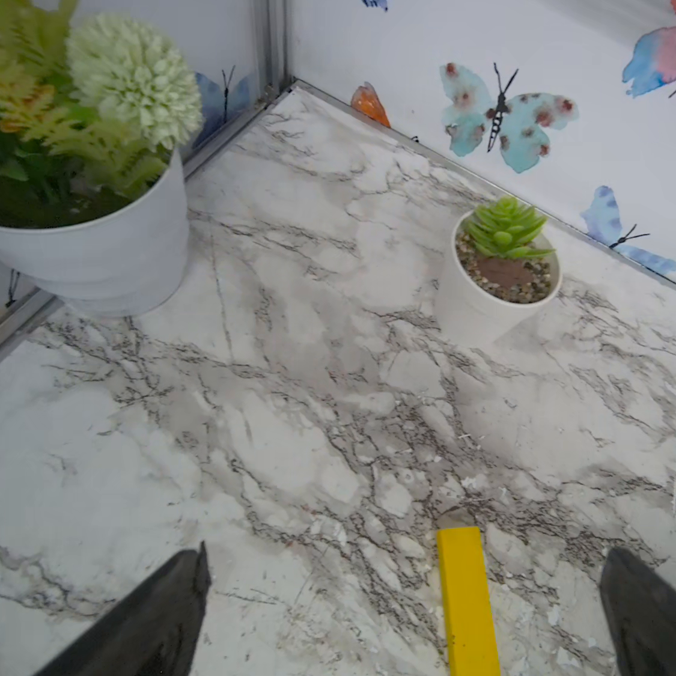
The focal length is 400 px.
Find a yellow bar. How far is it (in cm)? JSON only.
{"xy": [465, 606], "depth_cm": 26.7}
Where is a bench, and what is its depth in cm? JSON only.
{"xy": [250, 406], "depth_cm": 30.8}
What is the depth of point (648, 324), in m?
0.43
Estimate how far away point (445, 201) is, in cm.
44.9
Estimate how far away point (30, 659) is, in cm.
22.5
